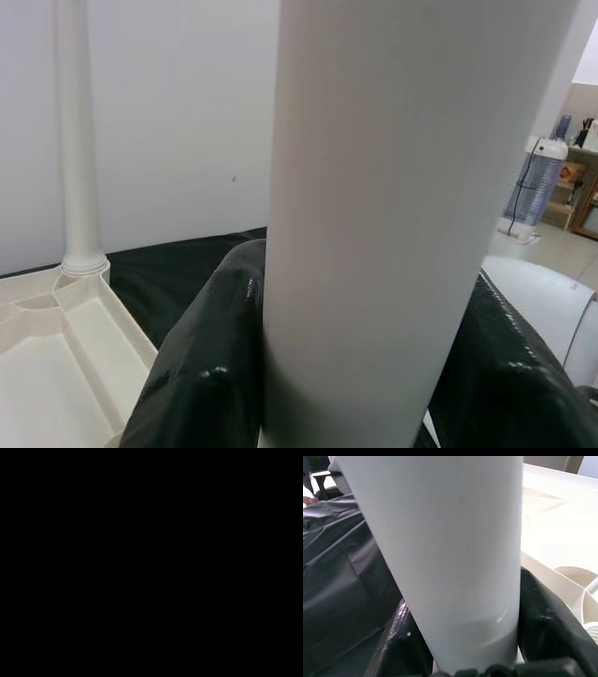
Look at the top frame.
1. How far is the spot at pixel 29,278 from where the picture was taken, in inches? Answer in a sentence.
The camera is separated from the spot at pixel 29,278 by 16.6 in.
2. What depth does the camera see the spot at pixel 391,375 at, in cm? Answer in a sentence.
The camera is separated from the spot at pixel 391,375 by 5.7 cm.
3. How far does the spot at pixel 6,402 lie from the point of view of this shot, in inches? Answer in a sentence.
The estimated depth of the spot at pixel 6,402 from the camera is 12.7 in.
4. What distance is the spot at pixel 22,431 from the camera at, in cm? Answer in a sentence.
From the viewpoint of this photo, the spot at pixel 22,431 is 30.5 cm away.
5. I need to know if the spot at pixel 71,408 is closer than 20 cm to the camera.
nope
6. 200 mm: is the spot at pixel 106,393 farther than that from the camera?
yep
